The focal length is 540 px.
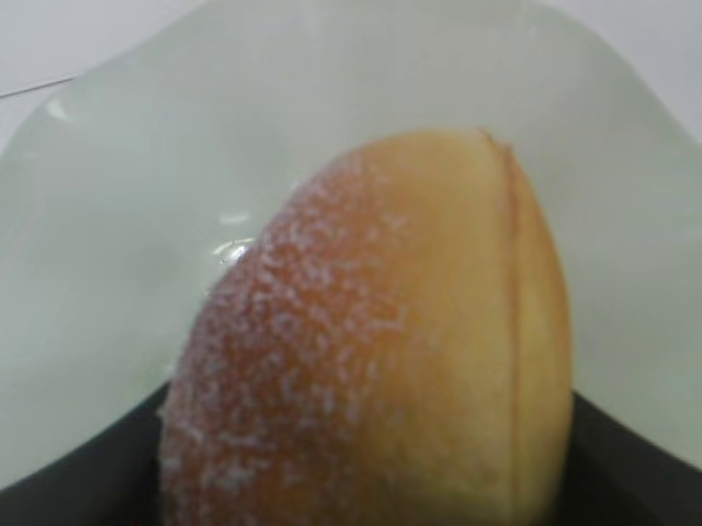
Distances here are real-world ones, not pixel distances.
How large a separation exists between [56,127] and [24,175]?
0.048 ft

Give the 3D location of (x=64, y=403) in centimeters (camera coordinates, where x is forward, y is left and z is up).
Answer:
(15.8, 8.4, -4.6)

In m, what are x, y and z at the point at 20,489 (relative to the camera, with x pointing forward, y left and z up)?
(0.070, 0.043, -0.031)

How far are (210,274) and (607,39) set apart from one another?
6.17 inches

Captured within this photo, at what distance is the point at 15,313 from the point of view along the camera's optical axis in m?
0.141

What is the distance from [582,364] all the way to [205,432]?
0.131 m

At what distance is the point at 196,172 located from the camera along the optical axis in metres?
0.166

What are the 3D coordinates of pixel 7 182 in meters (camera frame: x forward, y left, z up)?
(0.133, 0.084, 0.015)

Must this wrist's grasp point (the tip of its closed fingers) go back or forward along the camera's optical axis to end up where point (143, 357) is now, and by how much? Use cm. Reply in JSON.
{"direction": "forward", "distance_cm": 5.5}

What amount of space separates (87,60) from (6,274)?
0.318 feet

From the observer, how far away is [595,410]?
9.0 cm

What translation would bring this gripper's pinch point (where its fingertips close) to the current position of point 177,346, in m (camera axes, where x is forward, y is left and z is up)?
(0.060, 0.060, -0.002)

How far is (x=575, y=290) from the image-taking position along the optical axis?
0.168 meters

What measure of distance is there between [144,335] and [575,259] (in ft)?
0.455

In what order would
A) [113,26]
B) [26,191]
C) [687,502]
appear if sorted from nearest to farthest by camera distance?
[687,502] < [26,191] < [113,26]

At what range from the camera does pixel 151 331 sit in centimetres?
17.7

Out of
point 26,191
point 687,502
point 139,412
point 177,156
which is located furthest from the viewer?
point 177,156

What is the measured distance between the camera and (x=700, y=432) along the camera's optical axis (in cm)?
16.0

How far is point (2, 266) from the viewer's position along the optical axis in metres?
0.136

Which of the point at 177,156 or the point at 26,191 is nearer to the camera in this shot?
the point at 26,191

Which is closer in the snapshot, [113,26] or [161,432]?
[161,432]

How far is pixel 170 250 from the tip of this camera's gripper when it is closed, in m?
0.086

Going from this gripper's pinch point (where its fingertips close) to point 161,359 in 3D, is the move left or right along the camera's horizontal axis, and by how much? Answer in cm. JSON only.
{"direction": "left", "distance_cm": 6.5}

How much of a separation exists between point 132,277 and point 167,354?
0.097 ft

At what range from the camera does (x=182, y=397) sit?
8.0cm

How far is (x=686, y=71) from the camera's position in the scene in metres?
0.185
